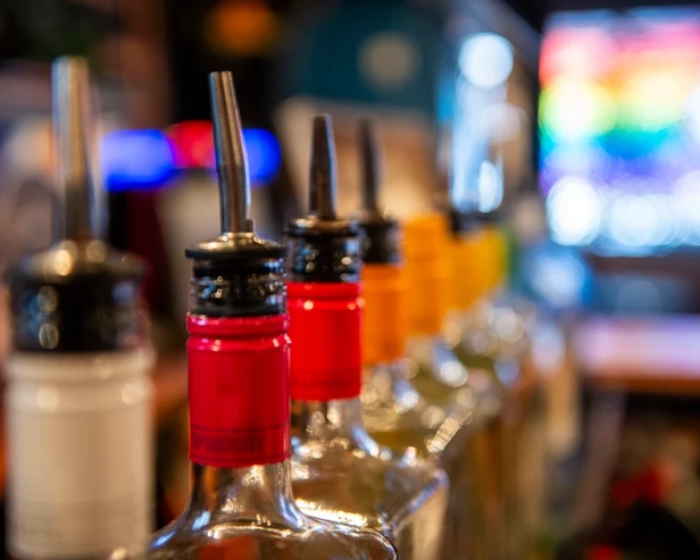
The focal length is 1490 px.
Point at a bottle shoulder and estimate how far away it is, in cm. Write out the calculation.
Pixel: (365, 487)
Edge pixels: (292, 482), (444, 492)
Apparent size = sqrt((444 - 292)**2 + (492 - 482)**2) = 152 px
Real size ~ 5.2 cm
Distance = focal length * real size / apparent size = 1490 * 5.2 / 152 = 51.0 cm
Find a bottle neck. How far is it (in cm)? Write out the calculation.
Pixel: (243, 494)
Edge pixels: (191, 491), (292, 496)
Apparent size = sqrt((292 - 191)**2 + (496 - 491)**2) = 101 px
Real size ~ 3.1 cm
Distance = focal length * real size / apparent size = 1490 * 3.1 / 101 = 45.7 cm
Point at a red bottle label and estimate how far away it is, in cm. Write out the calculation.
Pixel: (239, 390)
Edge pixels: (238, 318), (239, 467)
Apparent size = sqrt((239 - 238)**2 + (467 - 318)**2) = 149 px
Real size ~ 4.2 cm
Distance = focal length * real size / apparent size = 1490 * 4.2 / 149 = 42.0 cm
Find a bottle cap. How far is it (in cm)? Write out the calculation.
Pixel: (80, 261)
Edge pixels: (73, 57), (77, 350)
Apparent size = sqrt((77 - 73)**2 + (350 - 57)**2) = 293 px
Real size ~ 8.6 cm
Distance = focal length * real size / apparent size = 1490 * 8.6 / 293 = 43.7 cm
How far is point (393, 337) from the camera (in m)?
0.556
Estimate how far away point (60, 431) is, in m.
0.427
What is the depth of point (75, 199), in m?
0.451
